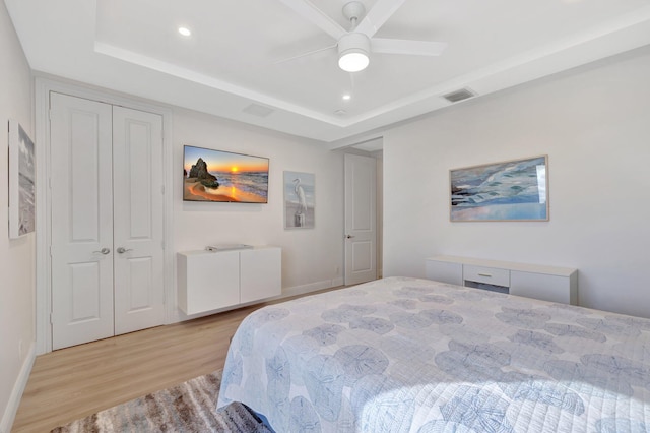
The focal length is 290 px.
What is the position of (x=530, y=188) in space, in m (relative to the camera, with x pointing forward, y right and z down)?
(2.69, 1.91, -0.26)

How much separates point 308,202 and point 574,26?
3.39 m

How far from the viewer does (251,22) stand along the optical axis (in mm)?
1995

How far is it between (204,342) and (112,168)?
1.96 metres

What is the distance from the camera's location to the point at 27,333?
7.38ft

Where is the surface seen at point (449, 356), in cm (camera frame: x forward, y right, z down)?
(117, 50, 56)

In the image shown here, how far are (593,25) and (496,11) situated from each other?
0.76 metres

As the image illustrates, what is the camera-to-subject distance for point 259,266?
11.9 ft

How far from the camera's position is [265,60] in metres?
2.47

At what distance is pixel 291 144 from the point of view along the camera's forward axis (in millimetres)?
4344

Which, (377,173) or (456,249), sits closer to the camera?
(456,249)

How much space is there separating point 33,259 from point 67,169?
0.84 meters

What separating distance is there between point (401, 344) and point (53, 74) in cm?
349

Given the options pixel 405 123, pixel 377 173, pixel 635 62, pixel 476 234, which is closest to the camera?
pixel 635 62

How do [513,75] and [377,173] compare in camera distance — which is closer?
[513,75]

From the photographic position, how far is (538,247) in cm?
265

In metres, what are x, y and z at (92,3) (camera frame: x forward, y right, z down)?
(1.68, -1.35, -1.24)

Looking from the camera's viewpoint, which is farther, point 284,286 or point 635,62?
point 284,286

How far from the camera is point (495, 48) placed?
2.29 metres

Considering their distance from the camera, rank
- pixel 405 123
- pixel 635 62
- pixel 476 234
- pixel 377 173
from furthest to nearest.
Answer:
pixel 377 173, pixel 405 123, pixel 476 234, pixel 635 62

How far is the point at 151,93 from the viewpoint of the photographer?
287cm

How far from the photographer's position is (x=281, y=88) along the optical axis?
2986mm

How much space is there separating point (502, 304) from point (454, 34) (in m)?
1.93
